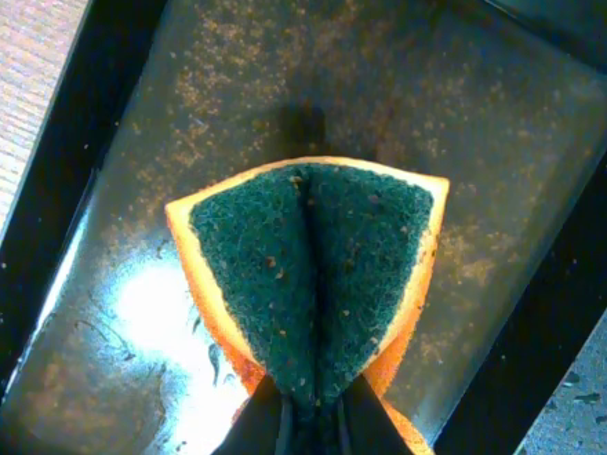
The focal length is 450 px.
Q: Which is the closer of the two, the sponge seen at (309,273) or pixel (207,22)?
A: the sponge seen at (309,273)
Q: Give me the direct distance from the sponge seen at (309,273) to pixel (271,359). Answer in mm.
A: 18 mm
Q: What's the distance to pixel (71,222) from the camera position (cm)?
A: 16.7 cm
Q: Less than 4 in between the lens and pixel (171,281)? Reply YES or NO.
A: NO
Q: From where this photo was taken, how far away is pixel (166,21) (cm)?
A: 15.8 cm
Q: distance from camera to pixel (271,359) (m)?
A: 0.077 m
